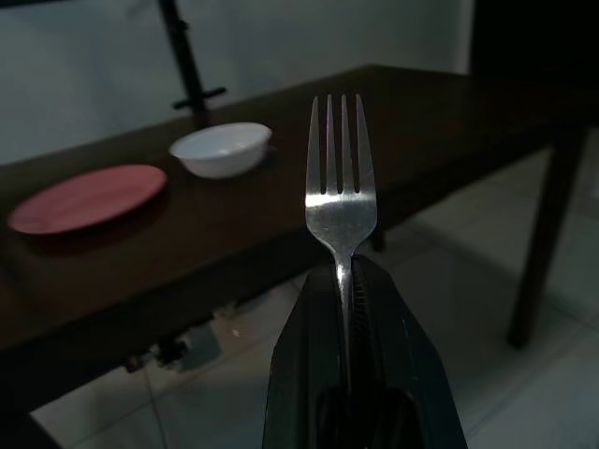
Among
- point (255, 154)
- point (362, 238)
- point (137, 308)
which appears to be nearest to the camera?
point (362, 238)

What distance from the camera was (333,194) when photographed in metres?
0.119

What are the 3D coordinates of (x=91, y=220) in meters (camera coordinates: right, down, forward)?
(-0.253, 0.000, 0.459)

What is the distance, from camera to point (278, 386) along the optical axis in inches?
2.65

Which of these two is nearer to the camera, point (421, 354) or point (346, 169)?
point (421, 354)

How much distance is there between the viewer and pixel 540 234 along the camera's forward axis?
0.809 m

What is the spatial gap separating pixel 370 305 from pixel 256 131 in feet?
1.763

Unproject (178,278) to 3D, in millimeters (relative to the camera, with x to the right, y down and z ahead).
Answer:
(-113, 54, 353)

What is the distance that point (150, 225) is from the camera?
1.494 feet

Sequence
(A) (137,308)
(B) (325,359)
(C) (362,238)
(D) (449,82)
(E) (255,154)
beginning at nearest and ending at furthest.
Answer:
(B) (325,359) < (C) (362,238) < (A) (137,308) < (E) (255,154) < (D) (449,82)

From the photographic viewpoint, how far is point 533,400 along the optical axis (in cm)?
87.4

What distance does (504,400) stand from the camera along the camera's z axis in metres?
0.885

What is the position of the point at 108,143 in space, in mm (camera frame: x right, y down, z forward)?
(-437, -174, 862)

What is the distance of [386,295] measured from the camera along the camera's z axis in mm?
84

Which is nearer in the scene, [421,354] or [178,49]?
[421,354]

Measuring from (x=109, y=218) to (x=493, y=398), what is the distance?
0.924 meters

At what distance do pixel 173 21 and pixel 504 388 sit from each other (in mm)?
1263

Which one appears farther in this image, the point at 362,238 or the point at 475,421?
the point at 475,421

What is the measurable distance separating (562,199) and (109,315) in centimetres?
82.0

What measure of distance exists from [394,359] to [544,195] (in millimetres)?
862

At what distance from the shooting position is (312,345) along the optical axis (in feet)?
0.230

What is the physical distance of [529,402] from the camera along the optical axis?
87.1cm
